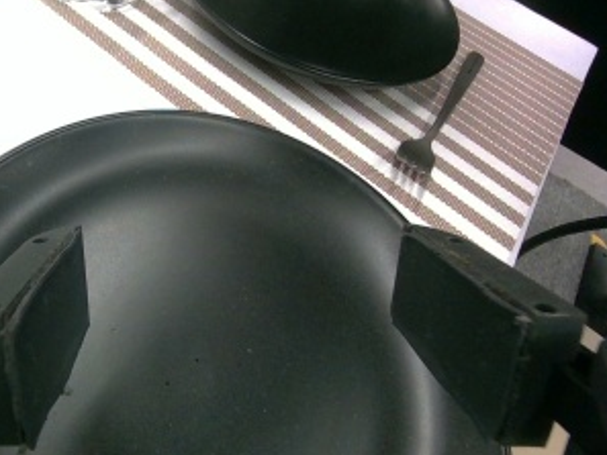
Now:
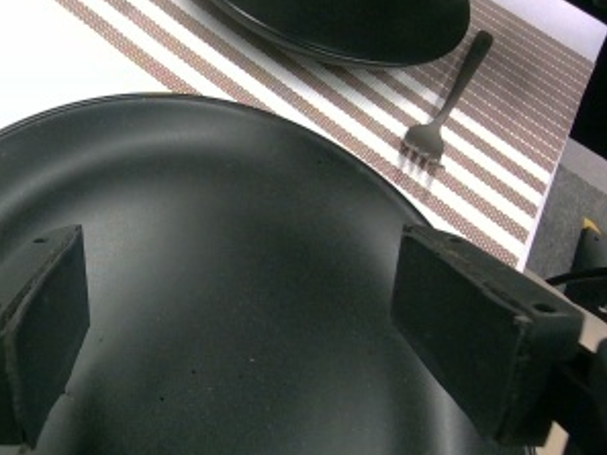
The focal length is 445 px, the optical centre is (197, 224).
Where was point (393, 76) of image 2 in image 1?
[387, 94]
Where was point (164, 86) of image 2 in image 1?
[172, 104]
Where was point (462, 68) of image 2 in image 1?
[454, 86]
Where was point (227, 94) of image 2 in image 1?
[230, 111]
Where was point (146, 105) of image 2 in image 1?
[155, 120]
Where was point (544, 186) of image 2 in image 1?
[532, 198]
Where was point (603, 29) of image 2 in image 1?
[593, 50]
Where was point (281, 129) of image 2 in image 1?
[279, 143]
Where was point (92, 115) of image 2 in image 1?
[107, 129]
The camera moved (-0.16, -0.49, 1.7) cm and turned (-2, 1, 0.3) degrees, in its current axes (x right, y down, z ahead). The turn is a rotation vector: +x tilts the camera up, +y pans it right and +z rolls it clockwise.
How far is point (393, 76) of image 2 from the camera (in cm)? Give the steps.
In image 1: (387, 94)
Lens distortion: small
Without the rotation = (387, 94) rotated by (2, -1, -0.3) degrees = (379, 77)
Parallax in x = 379 - 393 = -14 px
Pixels from centre = 379 - 197 = 182 px
Depth = (focal length · move right - pixels from centre · move ahead) / parallax = (445 · (-0.16) - 182 · 1.7) / (-14) = (-71.2 - 309.4) / (-14) = -380.6 / (-14) = 27.2 cm
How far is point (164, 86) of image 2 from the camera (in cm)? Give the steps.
In image 1: (172, 104)
Lens distortion: small
Without the rotation = (172, 104) rotated by (2, -1, -0.3) degrees = (163, 87)
Parallax in x = 163 - 164 = -1 px, too small to triangulate
Depth ≈ 23.0 cm
